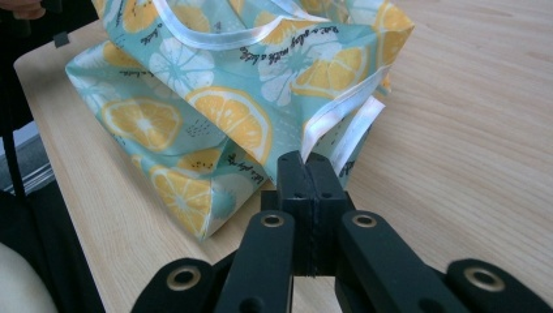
Which sits closer to the camera, the surface at 47,134 or the cloth @ 215,111, in this frame? The cloth @ 215,111
Estimate how far from the lens the surface at 116,91 is. ~0.205 metres
Taking the surface at 341,256 as the reference, how far behind it is the surface at 324,283 in depth? ~0.073 metres
Check whether the surface at 378,243 lies at a greater depth than the surface at 60,90. (Y/N) N
What's the depth to the surface at 39,208? ~0.336 metres
Next, the distance between the surface at 378,243 and the cloth @ 215,111. ~0.116 metres
